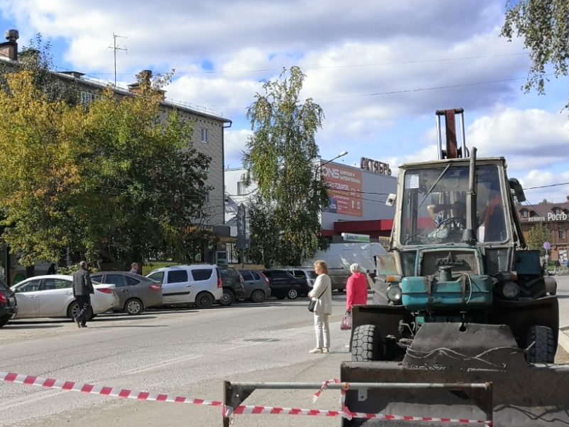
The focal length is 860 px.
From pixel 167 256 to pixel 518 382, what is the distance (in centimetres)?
3601

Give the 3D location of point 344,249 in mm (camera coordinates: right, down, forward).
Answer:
(3340, 2021, 48780)

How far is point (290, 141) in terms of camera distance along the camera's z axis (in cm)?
5066

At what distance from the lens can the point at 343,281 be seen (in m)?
43.1

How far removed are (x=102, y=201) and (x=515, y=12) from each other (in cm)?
2405

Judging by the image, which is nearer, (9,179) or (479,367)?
(479,367)

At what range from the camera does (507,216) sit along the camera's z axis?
9.97 meters

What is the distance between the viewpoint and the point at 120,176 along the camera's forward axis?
35992mm

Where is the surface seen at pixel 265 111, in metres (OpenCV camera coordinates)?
(-1.16, -6.00, 50.75)

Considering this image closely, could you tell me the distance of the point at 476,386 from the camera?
6.19 metres

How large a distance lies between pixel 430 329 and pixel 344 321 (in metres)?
7.96

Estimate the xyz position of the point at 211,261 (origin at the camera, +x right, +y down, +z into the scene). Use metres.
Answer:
(-5.16, 3.43, 60.37)

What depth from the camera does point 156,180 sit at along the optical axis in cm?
3728

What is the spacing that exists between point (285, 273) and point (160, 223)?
7.65 metres

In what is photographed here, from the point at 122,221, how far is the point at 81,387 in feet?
92.7

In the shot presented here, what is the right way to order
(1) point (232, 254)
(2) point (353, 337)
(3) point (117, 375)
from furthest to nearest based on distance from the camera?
(1) point (232, 254) > (3) point (117, 375) > (2) point (353, 337)

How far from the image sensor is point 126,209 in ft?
118

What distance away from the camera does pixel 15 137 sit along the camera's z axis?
33169 mm

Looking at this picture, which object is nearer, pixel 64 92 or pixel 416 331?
pixel 416 331

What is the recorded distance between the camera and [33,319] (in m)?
27.4

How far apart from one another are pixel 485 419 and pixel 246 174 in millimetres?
45738

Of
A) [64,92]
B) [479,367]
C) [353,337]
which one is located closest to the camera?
[479,367]

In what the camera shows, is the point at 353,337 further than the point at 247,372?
No
